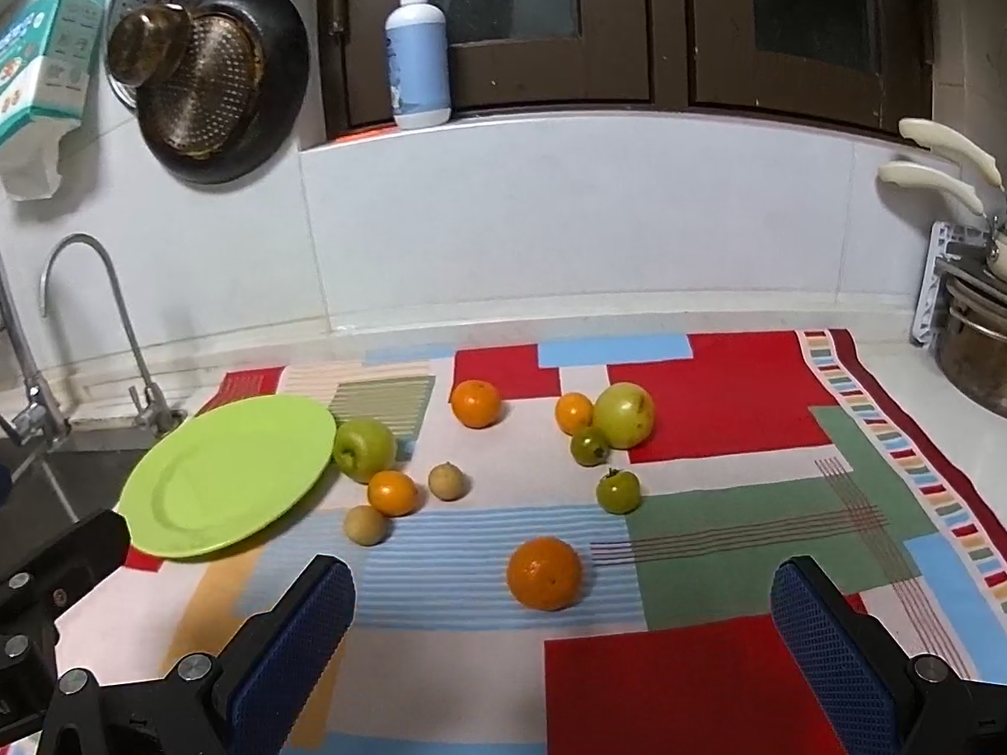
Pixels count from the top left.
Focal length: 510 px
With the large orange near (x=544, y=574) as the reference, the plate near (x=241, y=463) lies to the left in the picture.
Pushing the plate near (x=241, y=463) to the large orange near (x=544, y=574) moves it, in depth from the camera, closer
